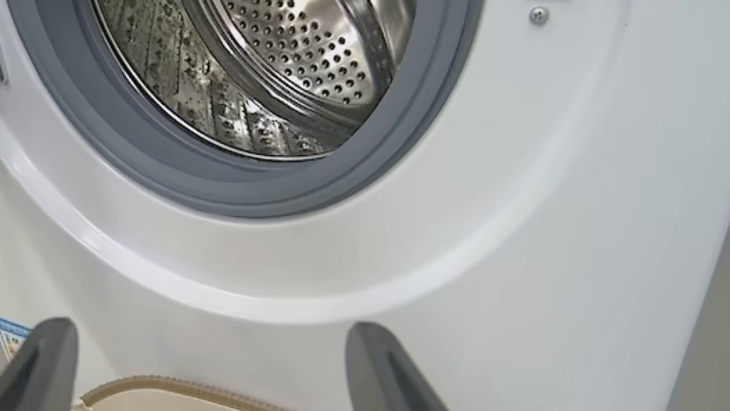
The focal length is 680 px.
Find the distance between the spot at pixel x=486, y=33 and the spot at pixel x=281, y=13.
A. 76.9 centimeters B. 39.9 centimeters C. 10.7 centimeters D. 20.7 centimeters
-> B
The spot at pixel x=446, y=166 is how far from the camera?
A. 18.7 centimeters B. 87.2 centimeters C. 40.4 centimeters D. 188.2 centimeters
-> C
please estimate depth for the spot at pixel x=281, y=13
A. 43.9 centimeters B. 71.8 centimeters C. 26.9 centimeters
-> B
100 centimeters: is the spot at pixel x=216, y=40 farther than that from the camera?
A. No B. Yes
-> A
